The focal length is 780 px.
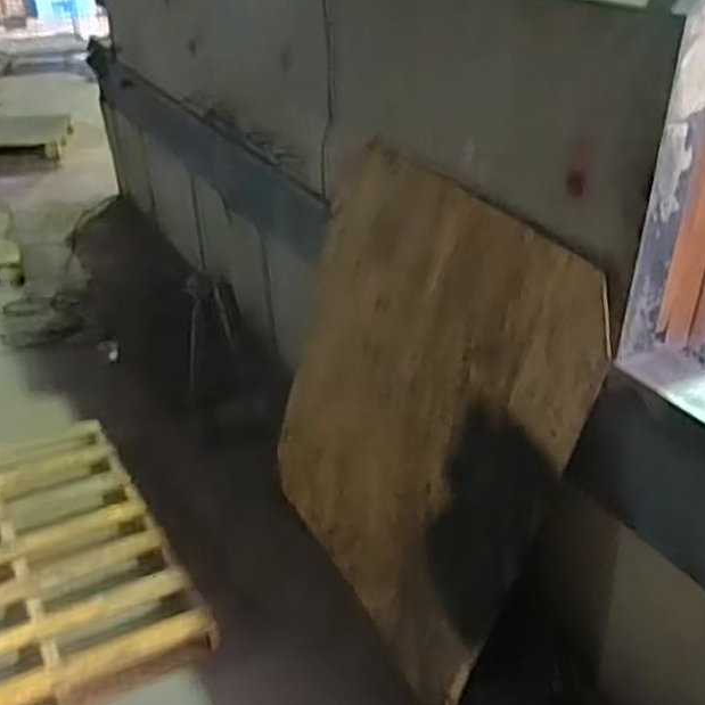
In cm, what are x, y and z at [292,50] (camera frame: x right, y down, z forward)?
(-15.2, -80.6, 233.0)

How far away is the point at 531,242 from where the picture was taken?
155.2 cm

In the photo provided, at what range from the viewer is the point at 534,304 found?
1.522 metres

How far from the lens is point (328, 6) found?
6.986ft

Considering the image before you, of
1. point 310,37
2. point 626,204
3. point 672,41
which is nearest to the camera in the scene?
point 672,41

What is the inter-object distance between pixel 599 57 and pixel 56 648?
5.520 feet

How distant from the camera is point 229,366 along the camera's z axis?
2615 mm

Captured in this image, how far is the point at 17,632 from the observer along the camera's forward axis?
1877 mm

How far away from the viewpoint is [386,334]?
1.941 m

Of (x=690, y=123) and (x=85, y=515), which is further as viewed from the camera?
(x=85, y=515)

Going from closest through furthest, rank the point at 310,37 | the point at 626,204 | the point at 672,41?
the point at 672,41 → the point at 626,204 → the point at 310,37

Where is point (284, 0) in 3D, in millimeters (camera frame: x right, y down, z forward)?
(-169, -921, 2300)

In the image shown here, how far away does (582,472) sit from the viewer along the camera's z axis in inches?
60.57

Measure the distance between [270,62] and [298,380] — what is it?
917mm

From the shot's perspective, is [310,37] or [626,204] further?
[310,37]

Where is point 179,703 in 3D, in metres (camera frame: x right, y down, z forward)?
(-0.395, 0.809, 1.724)

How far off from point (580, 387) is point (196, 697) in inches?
44.36

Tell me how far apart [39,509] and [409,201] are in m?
1.362

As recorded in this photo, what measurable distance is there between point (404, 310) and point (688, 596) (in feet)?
2.993

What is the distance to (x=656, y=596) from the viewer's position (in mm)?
1405

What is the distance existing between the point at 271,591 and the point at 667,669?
115.5 cm

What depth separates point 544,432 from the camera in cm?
144.3

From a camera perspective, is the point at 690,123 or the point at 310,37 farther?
the point at 310,37
